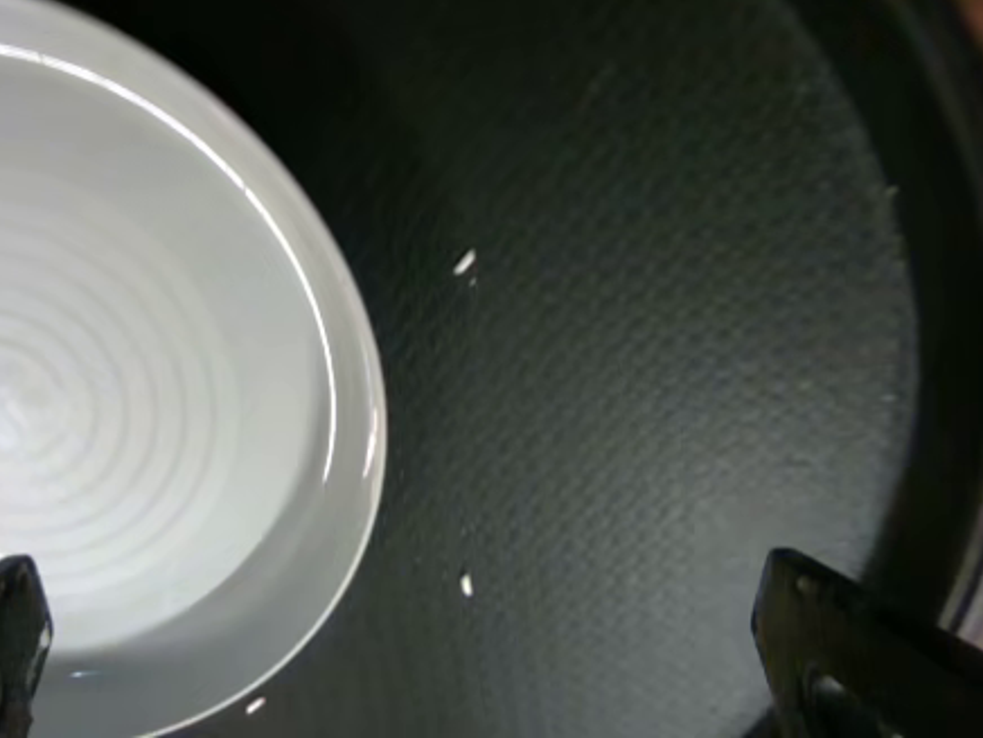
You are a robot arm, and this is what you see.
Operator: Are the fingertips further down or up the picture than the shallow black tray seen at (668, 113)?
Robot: The fingertips are further down in the picture.
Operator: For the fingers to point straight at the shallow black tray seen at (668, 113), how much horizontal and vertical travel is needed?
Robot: The in-plane displacement between the gripper axis and the shallow black tray seen at (668, 113) amounts to 5.8cm right and 4.5cm up.
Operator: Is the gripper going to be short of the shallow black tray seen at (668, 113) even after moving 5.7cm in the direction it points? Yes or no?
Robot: Yes.
